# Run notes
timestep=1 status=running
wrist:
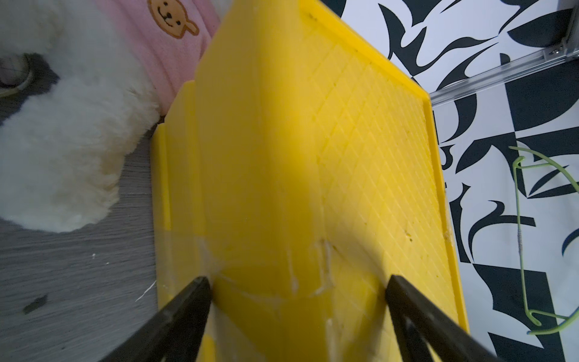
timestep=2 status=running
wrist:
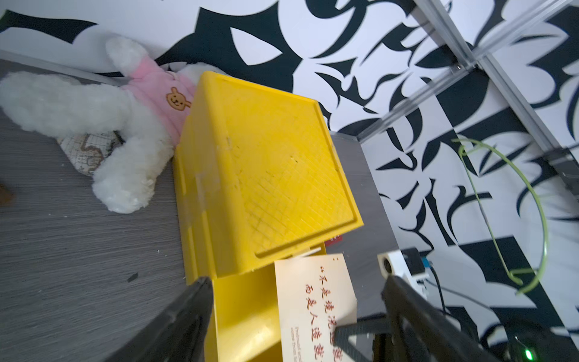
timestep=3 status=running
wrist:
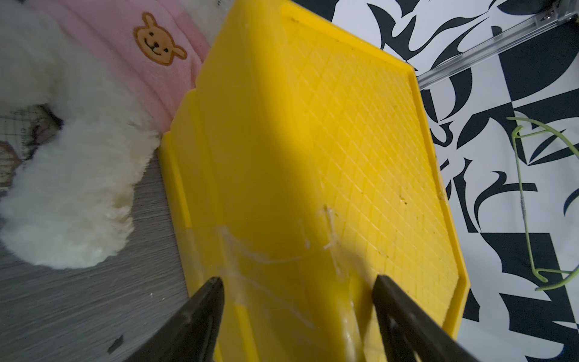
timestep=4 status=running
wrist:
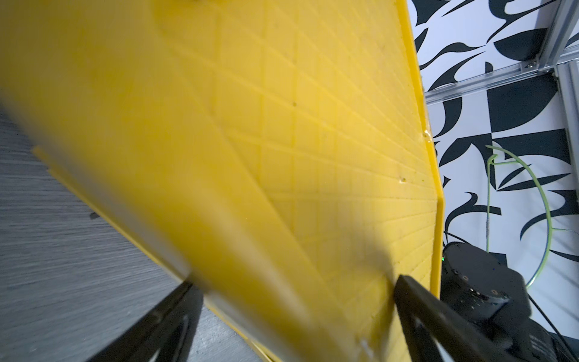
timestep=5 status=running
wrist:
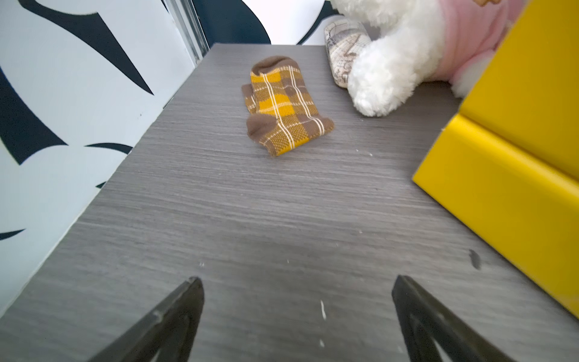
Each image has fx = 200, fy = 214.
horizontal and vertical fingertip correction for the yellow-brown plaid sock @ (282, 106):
14 mm left; 47 mm up
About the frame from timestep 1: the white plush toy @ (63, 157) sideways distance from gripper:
151 mm left
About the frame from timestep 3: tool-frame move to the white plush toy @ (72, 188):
152 mm left; 17 mm up; 57 mm forward
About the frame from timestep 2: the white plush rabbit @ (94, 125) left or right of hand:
left
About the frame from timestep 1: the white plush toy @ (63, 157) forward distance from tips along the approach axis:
59 mm
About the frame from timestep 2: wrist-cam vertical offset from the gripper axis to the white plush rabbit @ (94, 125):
19 mm up
